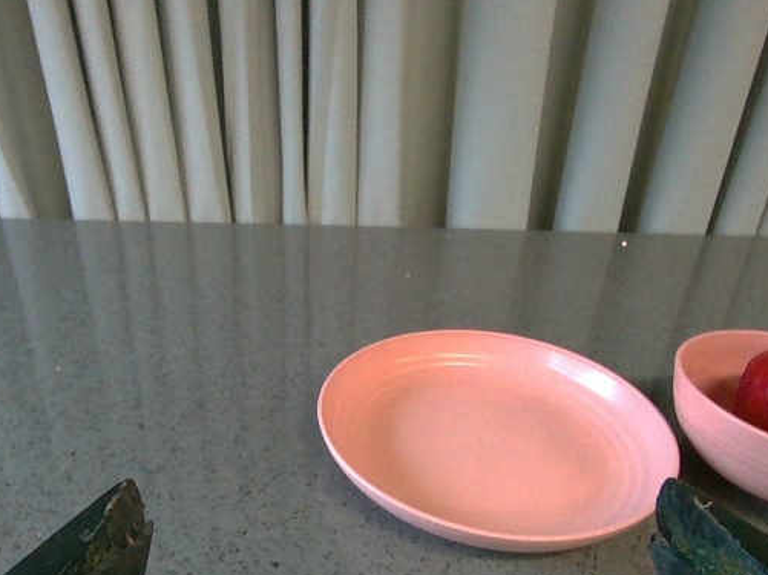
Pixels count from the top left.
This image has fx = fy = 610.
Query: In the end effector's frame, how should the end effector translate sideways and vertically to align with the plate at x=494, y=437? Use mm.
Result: Move the gripper 86 millimeters right and 151 millimeters down.
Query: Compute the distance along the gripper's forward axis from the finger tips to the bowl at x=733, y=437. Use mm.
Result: 157 millimeters or so.
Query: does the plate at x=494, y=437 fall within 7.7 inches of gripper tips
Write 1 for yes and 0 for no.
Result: 0
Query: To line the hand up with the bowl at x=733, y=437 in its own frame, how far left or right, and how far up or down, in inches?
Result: The sideways and vertical offset from the gripper's axis to the bowl at x=733, y=437 is 7.2 inches right and 4.3 inches down.
